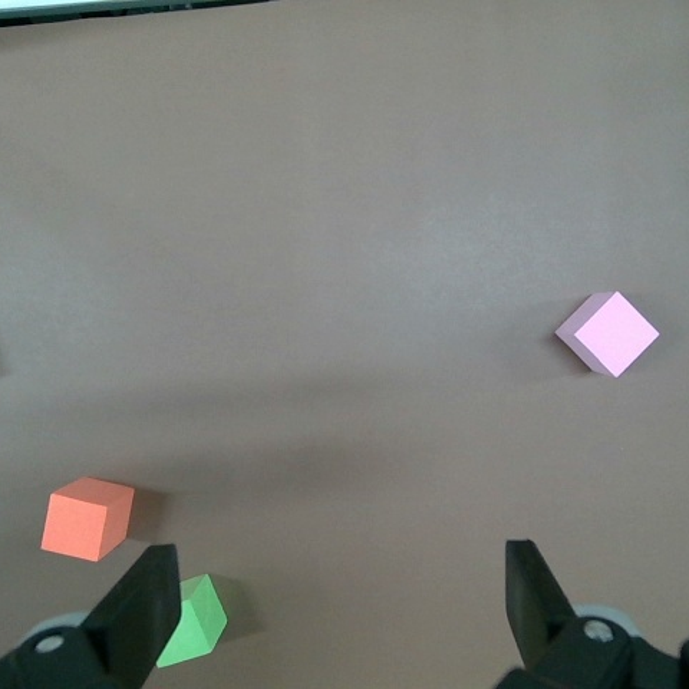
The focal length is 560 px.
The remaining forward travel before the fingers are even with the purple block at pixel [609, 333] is 37 centimetres.
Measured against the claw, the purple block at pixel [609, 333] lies right.
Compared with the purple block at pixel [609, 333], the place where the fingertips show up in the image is lower.
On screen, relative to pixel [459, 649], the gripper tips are higher.
